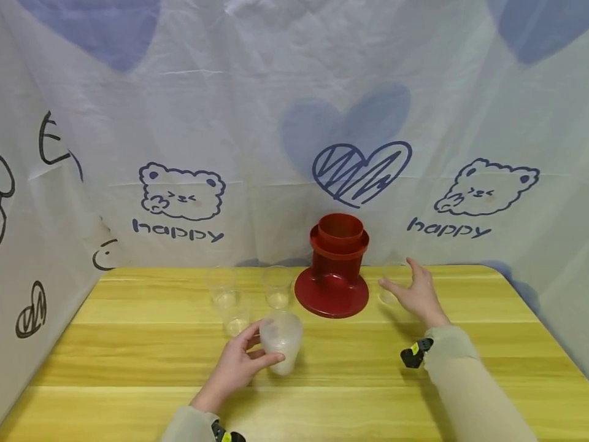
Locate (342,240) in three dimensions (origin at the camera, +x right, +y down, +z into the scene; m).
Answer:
(0.093, 0.042, 0.610)

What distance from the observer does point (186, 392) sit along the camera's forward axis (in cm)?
53.4

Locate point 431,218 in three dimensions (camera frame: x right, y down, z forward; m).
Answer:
(0.305, -0.005, 0.708)

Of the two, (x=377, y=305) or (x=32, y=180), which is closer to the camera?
(x=32, y=180)

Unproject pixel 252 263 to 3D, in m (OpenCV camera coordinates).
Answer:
(-0.110, 0.122, 0.792)

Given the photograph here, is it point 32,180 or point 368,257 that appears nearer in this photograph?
point 32,180

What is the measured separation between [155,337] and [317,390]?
33.9cm

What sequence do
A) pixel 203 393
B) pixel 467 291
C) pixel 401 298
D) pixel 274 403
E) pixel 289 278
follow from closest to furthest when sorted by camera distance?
pixel 203 393, pixel 274 403, pixel 401 298, pixel 289 278, pixel 467 291

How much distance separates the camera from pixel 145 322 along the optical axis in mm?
643

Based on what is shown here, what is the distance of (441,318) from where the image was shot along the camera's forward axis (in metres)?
0.517

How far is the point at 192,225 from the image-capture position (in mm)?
689

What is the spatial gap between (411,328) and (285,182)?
42.3 cm

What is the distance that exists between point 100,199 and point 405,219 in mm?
662

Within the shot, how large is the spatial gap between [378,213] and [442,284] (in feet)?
0.840

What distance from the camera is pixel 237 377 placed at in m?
0.464

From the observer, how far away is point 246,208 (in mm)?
655

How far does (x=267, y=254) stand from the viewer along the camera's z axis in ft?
2.527

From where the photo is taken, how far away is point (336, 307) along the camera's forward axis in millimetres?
735

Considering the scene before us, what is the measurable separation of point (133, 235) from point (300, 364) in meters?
0.485

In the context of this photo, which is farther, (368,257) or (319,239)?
(368,257)

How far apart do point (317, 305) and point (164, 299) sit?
35.9cm

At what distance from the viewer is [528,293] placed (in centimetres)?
73.3

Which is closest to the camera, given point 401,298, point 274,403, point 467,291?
point 274,403
